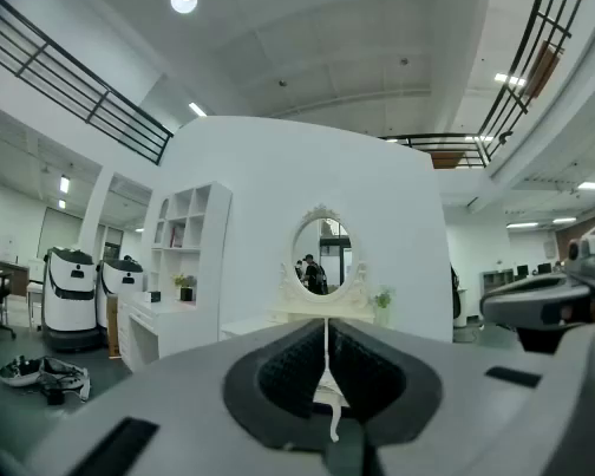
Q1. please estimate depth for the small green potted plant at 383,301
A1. 96 centimetres

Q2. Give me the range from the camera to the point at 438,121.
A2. 359 centimetres

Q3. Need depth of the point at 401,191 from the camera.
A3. 115 centimetres

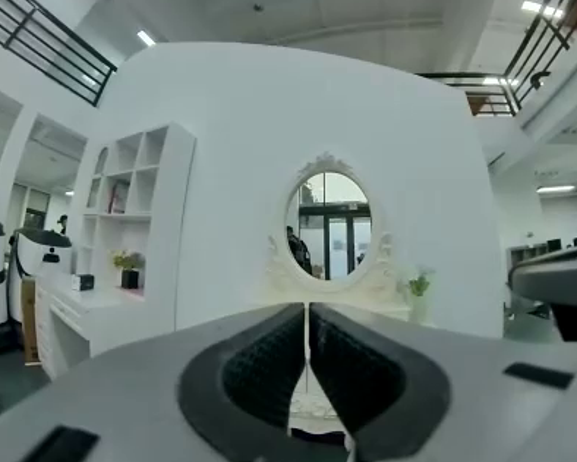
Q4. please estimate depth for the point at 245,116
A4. 141 centimetres

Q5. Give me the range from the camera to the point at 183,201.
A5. 148 centimetres

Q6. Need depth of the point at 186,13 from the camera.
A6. 309 centimetres

